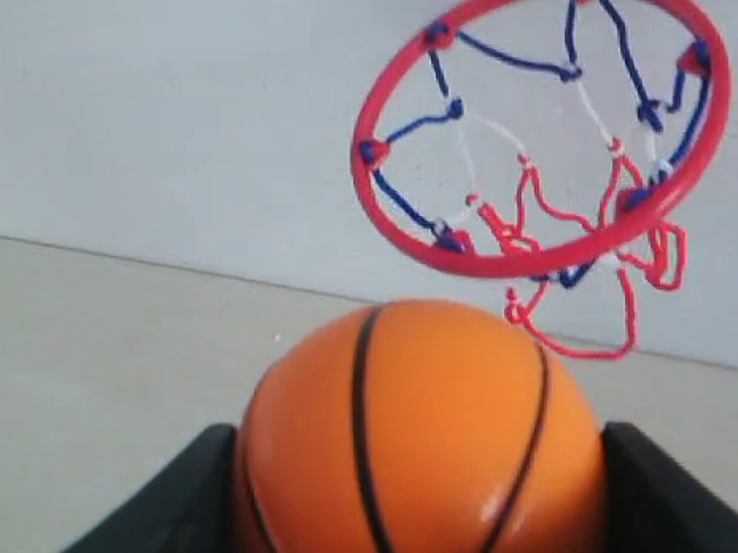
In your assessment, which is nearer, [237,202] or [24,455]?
[237,202]

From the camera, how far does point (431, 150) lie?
0.346 m

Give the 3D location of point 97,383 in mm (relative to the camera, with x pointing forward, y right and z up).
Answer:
(561, -187, -74)

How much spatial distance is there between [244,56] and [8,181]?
1.052ft

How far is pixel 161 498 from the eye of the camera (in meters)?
0.095

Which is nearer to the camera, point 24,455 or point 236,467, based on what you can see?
point 236,467

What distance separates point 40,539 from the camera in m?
0.488

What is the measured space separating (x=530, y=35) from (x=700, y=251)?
12.2cm

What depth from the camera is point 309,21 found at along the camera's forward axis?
325 millimetres

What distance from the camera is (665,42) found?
0.243 m

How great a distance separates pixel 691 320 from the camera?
0.358 metres

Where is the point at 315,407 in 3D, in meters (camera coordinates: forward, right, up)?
(0.098, -0.007, -0.016)

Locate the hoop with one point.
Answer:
[525, 166]

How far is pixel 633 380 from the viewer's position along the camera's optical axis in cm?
39.3

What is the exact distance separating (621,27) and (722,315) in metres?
0.161

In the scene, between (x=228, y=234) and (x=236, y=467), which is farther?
(x=228, y=234)

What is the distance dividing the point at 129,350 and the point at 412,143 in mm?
312

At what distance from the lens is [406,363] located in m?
0.099
